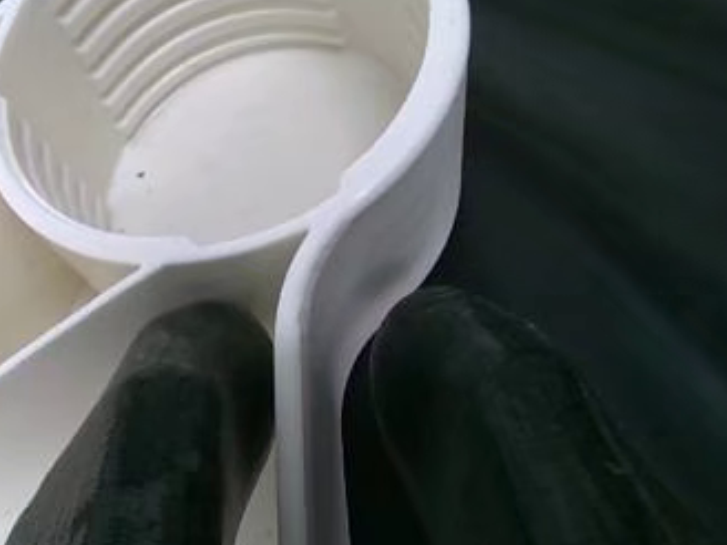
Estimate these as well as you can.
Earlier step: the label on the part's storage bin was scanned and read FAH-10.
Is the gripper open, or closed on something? Closed on a thin wall
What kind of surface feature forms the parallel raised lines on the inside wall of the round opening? Ridges
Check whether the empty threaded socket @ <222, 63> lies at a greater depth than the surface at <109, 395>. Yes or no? Yes.
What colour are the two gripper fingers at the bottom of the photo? The gripper fingers are black.
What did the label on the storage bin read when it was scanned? The storage bin's label read FAH-10.
